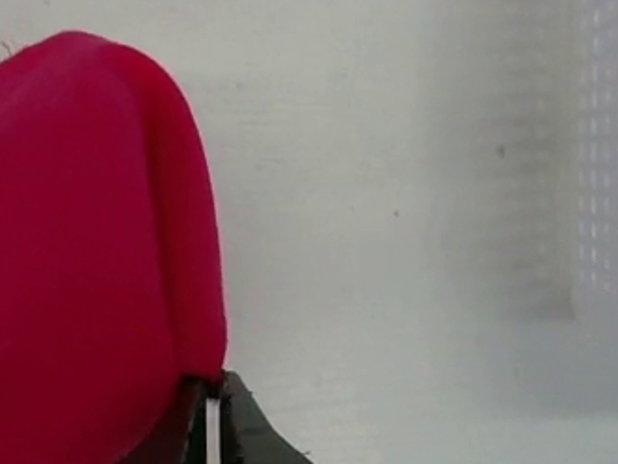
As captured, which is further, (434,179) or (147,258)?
(434,179)

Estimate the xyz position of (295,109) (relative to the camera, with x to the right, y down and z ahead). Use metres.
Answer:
(-0.007, -0.051, 0.312)

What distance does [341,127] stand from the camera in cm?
31.8

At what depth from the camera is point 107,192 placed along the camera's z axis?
169 mm

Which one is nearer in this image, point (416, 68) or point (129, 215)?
point (129, 215)

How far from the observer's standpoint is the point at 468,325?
1.118 feet

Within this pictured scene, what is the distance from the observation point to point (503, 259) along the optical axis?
0.343 m

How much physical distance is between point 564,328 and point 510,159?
84 millimetres

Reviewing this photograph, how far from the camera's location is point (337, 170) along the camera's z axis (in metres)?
0.319

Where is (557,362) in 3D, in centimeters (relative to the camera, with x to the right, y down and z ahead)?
(11.5, 6.2, 35.4)

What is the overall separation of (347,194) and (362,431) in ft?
0.350

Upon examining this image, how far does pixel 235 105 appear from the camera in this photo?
1.000 feet

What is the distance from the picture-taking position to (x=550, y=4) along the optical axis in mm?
338

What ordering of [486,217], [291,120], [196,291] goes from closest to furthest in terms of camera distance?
[196,291] → [291,120] → [486,217]

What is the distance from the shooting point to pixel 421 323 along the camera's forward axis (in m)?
0.334

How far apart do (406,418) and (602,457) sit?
0.343 ft

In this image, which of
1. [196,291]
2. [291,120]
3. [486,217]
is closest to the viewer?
[196,291]

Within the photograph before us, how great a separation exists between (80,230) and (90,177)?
0.012 m

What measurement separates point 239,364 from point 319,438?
0.051 m

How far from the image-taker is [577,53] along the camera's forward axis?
337 millimetres

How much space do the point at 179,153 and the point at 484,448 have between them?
9.39 inches

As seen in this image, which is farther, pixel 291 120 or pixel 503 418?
pixel 503 418

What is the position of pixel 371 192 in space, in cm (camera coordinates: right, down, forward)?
(2.6, -1.6, 32.3)
